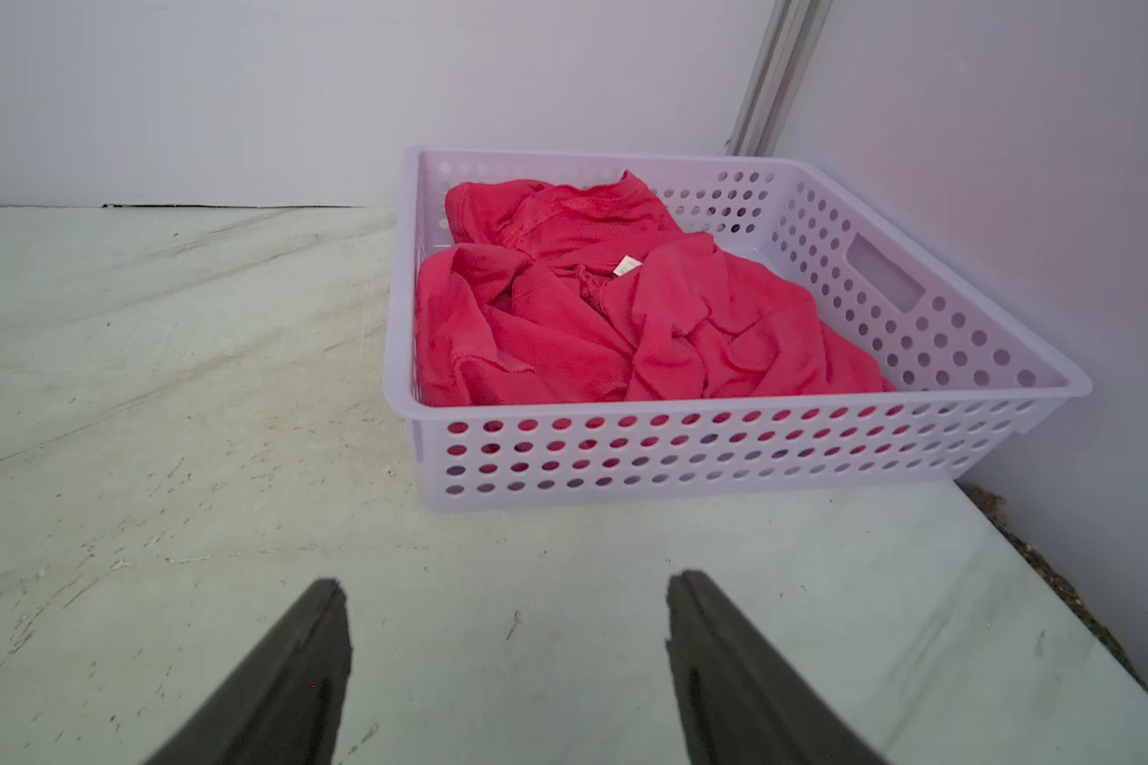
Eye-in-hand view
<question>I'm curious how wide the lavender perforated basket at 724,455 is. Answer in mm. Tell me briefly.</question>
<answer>Best guess: 340mm.</answer>
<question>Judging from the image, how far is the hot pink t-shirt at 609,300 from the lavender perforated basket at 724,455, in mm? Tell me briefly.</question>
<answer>Straight line: 119mm.</answer>
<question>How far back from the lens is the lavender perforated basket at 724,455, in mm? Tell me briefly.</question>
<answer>Somewhere near 241mm.</answer>
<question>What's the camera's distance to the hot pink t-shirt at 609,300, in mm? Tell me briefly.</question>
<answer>Around 328mm.</answer>
